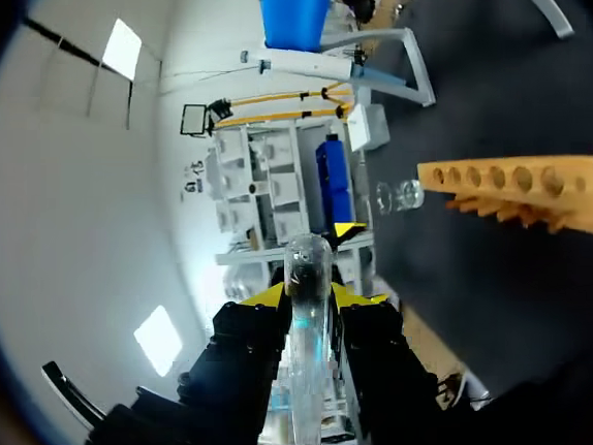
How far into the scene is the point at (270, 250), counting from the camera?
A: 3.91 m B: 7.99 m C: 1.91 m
C

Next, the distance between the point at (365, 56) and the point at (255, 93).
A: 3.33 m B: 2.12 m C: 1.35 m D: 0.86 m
C

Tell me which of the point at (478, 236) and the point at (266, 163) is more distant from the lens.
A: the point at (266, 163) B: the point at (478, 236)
A

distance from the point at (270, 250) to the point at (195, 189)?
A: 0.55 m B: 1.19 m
B

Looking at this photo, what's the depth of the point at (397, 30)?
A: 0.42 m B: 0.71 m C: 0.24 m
C

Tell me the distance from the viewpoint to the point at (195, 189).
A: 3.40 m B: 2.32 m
B

